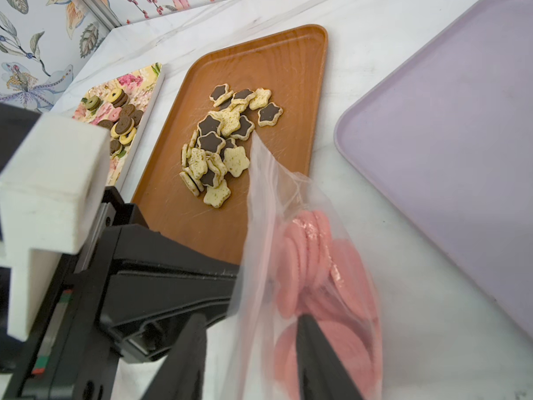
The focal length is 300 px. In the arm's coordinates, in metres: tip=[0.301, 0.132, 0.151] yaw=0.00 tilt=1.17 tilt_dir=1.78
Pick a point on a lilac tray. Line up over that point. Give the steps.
Lilac tray: pixel (517, 138)
Where the gripper would land: (345, 374)
Gap right in the image ~ 0.150 m
Gap up in the image ~ 0.128 m
Image right, in the arm's axes = (cos(yaw), sin(yaw)) = (cos(0.00), sin(0.00)) = (1.000, 0.000)
Image up, in the arm's axes = (-sin(yaw), cos(yaw)) = (0.000, 1.000)
Move = gap right * image right + gap up * image up = 0.150 * (1.000, 0.000) + 0.128 * (0.000, 1.000) = (0.150, 0.128) m
Target = tip + move = (0.301, 0.132) + (0.150, 0.128) = (0.451, 0.260) m
Length of the move = sqrt(0.150**2 + 0.128**2) = 0.197 m
Lined up before moving (within 0.02 m)? 0.197 >= 0.02, so no
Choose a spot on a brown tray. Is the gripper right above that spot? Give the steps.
Brown tray: pixel (280, 61)
Where the gripper would land: (345, 374)
Gap right in the image ~ -0.021 m
Gap up in the image ~ 0.320 m
Image right, in the arm's axes = (cos(yaw), sin(yaw)) = (cos(0.00), sin(0.00)) = (1.000, 0.000)
Image up, in the arm's axes = (-sin(yaw), cos(yaw)) = (0.000, 1.000)
Move = gap right * image right + gap up * image up = -0.021 * (1.000, 0.000) + 0.320 * (0.000, 1.000) = (-0.021, 0.320) m
Target = tip + move = (0.301, 0.132) + (-0.021, 0.320) = (0.280, 0.452) m
Length of the move = sqrt((-0.021)**2 + 0.320**2) = 0.321 m
Lined up (within 0.02 m)? 0.321 >= 0.02, so no
